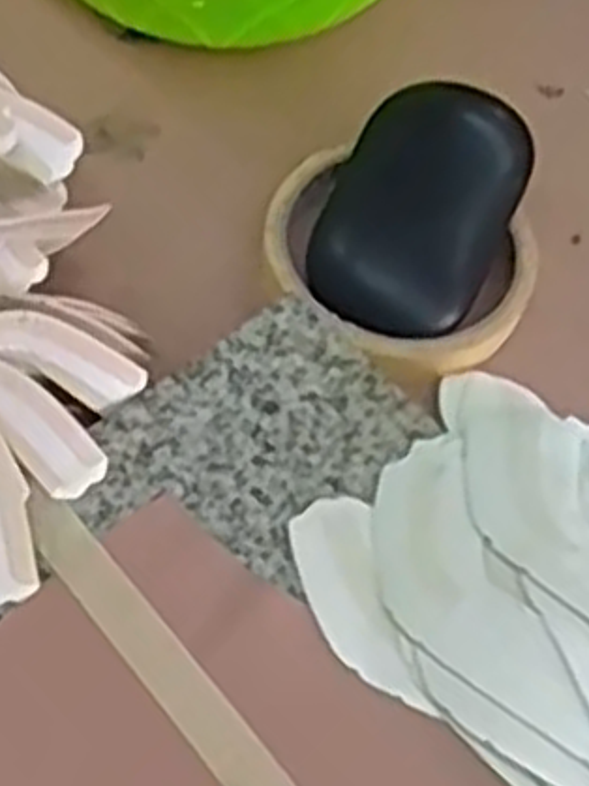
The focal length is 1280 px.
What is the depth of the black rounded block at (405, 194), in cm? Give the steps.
Edge pixels: (474, 86), (371, 331)
True size: about 8.8 cm
Apparent size = sqrt((474 - 371)^2 + (331 - 86)^2) = 266 px
Distance from the camera = focal length * true size / apparent size = 1280 * 8.8 / 266 = 42.3 cm
